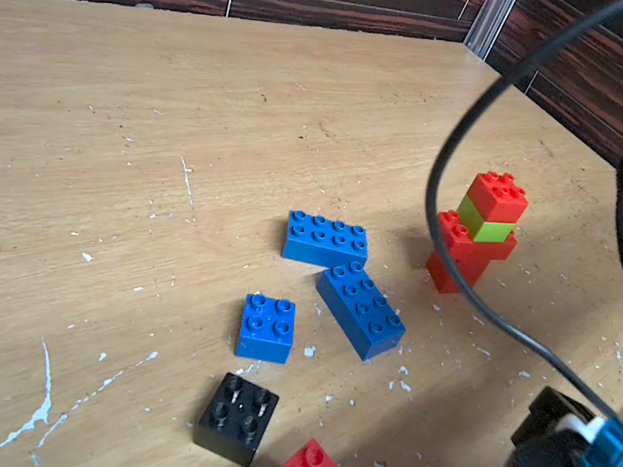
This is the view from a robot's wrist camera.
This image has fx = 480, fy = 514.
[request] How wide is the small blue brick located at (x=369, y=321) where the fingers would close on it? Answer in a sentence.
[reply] The real-world width of the small blue brick located at (x=369, y=321) is close to 3.4 cm.
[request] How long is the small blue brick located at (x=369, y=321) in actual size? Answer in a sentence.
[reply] Taking its longest dimension, the small blue brick located at (x=369, y=321) measures about 6.3 cm.
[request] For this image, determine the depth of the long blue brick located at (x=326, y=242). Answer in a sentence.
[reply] In this image, the depth of the long blue brick located at (x=326, y=242) is roughly 35.3 cm.
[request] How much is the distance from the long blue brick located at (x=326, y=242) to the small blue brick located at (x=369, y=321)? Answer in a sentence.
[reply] Between the long blue brick located at (x=326, y=242) and the small blue brick located at (x=369, y=321), the distance is 6.8 cm.
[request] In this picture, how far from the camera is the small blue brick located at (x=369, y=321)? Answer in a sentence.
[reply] The z-distance from the camera to the small blue brick located at (x=369, y=321) is 31.5 cm.
